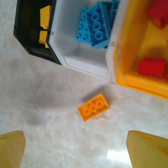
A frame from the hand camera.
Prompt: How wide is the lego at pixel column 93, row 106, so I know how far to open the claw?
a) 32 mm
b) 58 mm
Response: a

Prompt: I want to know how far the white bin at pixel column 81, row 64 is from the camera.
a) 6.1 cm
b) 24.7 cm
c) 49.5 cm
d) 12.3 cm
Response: b

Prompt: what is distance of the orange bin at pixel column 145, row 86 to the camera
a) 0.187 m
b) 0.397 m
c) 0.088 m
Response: a

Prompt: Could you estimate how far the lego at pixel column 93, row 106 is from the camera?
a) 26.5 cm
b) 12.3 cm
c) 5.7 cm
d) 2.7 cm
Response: a

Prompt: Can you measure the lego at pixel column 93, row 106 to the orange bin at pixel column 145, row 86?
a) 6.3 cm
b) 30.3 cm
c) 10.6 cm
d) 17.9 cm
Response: c

